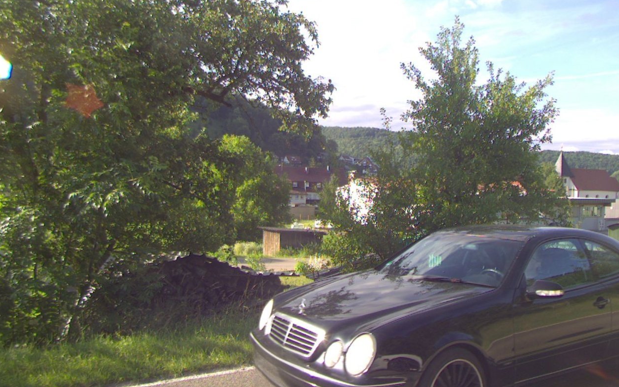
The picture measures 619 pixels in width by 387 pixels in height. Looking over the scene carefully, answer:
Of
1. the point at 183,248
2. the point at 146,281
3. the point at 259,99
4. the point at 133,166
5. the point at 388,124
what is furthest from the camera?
the point at 388,124

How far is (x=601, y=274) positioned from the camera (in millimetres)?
4008

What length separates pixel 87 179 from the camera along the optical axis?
565 cm

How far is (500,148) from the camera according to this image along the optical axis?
1055 cm

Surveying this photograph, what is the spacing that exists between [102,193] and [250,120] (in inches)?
226

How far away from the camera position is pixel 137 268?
7.03 m

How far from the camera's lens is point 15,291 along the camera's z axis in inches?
220

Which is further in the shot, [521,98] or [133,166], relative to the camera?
[521,98]

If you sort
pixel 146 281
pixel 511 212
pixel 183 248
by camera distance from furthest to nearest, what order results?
pixel 511 212, pixel 183 248, pixel 146 281

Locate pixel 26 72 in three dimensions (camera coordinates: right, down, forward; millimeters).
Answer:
(-3932, -1602, 6845)

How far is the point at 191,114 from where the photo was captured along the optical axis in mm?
13051

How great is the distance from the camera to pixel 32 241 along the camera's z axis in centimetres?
578

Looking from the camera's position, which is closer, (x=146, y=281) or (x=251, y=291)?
(x=146, y=281)

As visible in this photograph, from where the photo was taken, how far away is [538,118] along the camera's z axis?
904cm

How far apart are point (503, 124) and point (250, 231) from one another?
29.5 metres

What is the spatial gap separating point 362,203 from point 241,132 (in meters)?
29.1

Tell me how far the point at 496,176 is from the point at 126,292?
7801 mm

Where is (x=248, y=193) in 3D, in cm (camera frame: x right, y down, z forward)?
(-457, 3, 3666)

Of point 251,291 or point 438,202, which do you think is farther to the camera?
point 438,202

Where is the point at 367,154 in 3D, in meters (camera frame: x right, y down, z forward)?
(1.22, -0.77, 10.09)

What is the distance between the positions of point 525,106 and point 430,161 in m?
1.95

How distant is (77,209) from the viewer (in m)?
5.60

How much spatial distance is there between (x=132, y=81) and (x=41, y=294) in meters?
2.98
